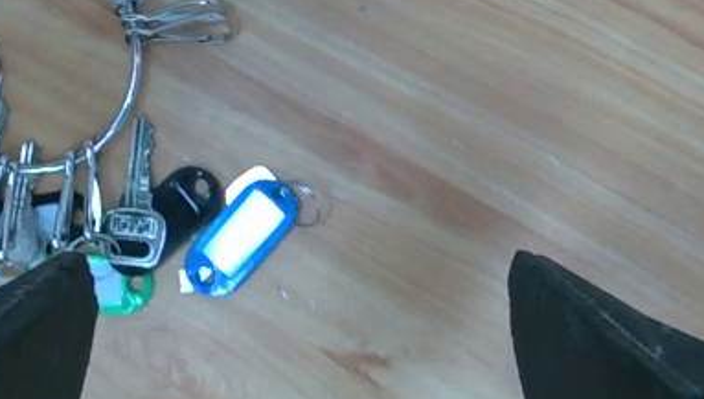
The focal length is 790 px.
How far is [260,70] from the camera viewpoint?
0.277 metres

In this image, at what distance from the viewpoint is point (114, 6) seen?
0.274 meters

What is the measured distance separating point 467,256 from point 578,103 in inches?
2.51

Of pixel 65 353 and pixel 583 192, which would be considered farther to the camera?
pixel 583 192

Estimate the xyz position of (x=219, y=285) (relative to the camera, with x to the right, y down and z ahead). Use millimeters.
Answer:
(-47, 30, 276)

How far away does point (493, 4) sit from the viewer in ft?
0.890

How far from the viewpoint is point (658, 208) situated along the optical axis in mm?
270

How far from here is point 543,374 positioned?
0.131m

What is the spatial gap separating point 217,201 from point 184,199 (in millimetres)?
12

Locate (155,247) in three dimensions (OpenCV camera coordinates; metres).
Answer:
(-0.070, 0.017, 0.277)

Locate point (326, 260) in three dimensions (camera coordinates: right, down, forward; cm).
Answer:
(-0.9, 2.1, 27.8)

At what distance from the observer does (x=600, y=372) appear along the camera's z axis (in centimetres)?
10.6

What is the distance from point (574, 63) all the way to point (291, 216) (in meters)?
0.109

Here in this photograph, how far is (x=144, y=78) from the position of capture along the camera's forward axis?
0.280 meters

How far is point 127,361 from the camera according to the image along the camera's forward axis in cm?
28.5

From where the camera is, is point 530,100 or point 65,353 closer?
point 65,353

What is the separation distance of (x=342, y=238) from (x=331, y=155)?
29 mm

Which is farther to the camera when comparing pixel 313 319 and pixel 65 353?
pixel 313 319

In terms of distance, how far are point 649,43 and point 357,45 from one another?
0.321ft

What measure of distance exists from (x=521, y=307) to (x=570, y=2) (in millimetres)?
157

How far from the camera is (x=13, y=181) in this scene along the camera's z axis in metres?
0.280
